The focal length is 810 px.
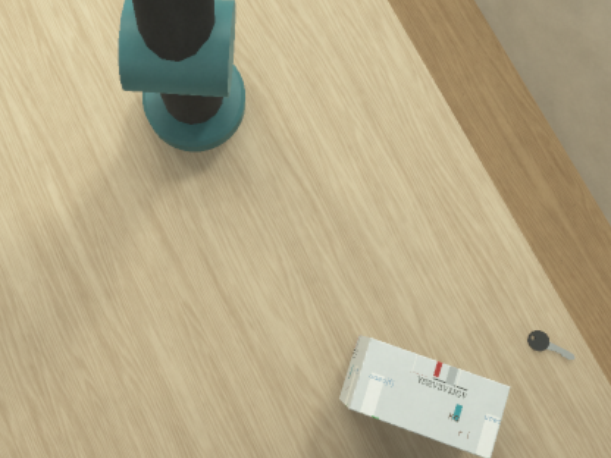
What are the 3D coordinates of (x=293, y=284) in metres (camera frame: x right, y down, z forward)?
(-0.014, 0.053, 0.806)

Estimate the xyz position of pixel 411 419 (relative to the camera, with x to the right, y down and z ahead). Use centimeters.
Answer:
(8.7, 15.9, 71.9)

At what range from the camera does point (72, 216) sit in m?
0.798

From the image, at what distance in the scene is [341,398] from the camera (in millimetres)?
782

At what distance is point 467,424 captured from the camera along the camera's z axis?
72.1 cm

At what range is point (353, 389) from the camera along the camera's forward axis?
28.63 inches

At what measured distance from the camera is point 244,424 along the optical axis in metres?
0.790

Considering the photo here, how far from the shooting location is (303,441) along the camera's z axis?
2.599 ft

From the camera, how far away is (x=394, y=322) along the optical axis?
80.9 cm

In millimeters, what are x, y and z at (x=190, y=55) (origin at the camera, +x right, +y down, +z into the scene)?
(-87, -132, 597)

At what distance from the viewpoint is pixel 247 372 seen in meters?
0.795

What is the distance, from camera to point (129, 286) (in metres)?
0.795
